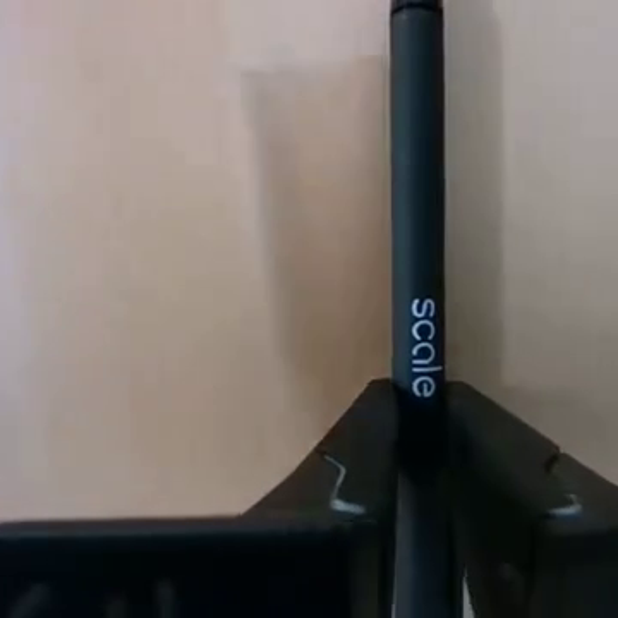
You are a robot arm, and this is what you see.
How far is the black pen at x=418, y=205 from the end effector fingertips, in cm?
My estimate: 4.0 centimetres.
